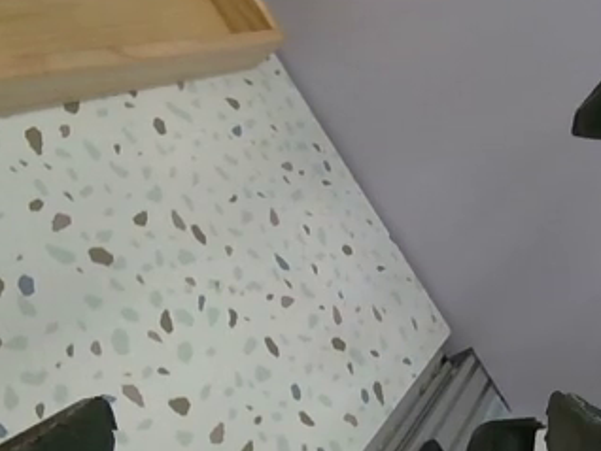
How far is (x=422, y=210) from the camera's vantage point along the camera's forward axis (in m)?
0.915

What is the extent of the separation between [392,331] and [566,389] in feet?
0.820

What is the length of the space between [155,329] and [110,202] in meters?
0.111

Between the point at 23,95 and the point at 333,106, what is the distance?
44.5 cm

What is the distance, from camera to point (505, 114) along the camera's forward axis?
0.833 metres

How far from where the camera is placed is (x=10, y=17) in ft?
2.056

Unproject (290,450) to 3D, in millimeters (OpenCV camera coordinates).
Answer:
(-9, 191, 616)

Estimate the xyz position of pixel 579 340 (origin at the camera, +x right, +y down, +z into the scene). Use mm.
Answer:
(338, 139, 859)

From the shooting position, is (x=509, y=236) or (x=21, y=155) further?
(x=509, y=236)

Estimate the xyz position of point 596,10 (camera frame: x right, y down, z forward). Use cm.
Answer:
(30.9, -22.5, 75.9)

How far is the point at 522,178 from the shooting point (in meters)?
0.843

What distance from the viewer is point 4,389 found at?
1.532 ft

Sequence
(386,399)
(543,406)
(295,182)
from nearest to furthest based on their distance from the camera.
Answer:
(386,399) < (295,182) < (543,406)

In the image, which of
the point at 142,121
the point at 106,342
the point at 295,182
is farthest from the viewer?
the point at 295,182

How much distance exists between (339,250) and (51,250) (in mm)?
359

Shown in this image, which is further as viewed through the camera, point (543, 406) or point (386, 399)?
point (543, 406)

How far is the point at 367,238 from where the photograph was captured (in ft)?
2.921

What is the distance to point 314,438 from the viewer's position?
64.5 centimetres

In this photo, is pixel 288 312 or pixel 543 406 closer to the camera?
pixel 288 312

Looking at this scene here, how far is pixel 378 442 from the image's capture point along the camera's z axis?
710 millimetres

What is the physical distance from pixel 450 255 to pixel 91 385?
1.720 ft

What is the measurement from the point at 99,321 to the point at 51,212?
90mm

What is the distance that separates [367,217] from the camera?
915 millimetres
